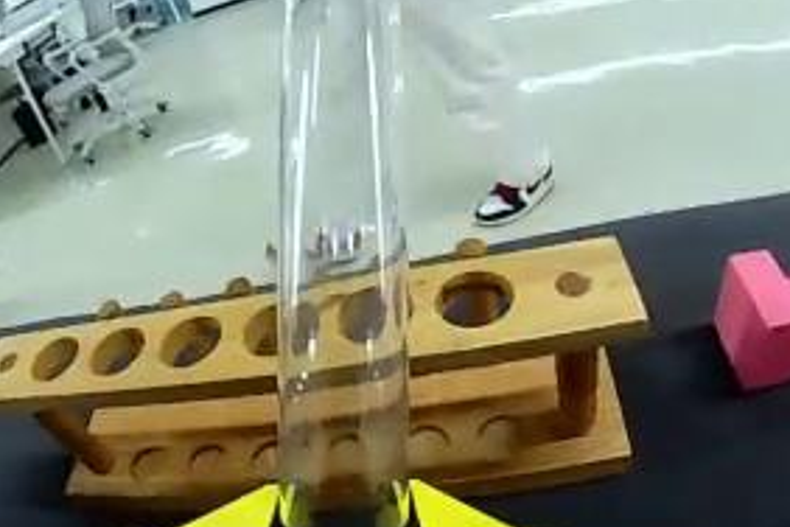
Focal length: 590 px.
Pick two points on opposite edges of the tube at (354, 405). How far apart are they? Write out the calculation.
Actual size ≈ 2.2 cm
Endpoints: (281, 405), (407, 405)
Size in the image = 407 − 281 = 126 px
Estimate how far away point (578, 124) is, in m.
1.96
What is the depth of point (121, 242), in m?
2.09
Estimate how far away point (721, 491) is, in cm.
17.4
